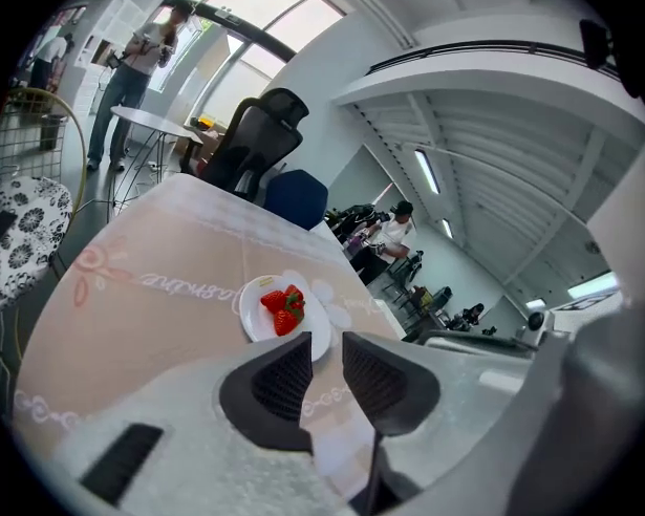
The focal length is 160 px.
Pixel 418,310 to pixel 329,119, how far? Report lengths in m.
5.0 m

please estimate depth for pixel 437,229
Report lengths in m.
4.7 m

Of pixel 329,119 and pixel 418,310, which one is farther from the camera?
pixel 418,310

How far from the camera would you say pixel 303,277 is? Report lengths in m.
0.4 m

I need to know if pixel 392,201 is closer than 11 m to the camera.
yes

